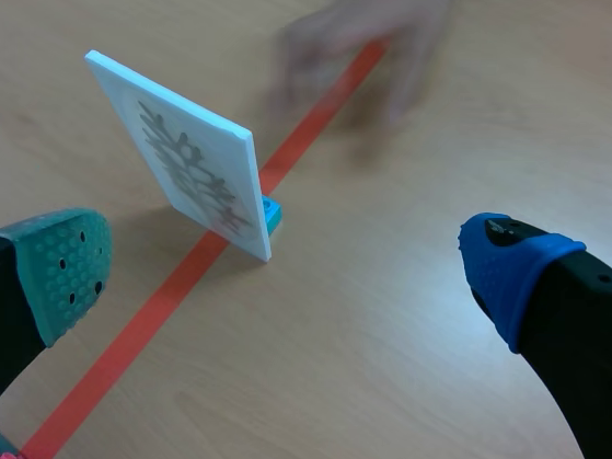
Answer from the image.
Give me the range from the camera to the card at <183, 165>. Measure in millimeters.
Roughly 250 mm.
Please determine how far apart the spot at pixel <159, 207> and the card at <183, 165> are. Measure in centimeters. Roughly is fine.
Roughly 11 cm.
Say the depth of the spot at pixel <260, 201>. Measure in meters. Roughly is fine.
Roughly 0.24 m.
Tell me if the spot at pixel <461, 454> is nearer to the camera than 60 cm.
Yes.
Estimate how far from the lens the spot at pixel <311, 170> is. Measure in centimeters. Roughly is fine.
Roughly 35 cm.
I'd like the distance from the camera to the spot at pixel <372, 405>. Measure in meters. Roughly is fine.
Roughly 0.28 m.
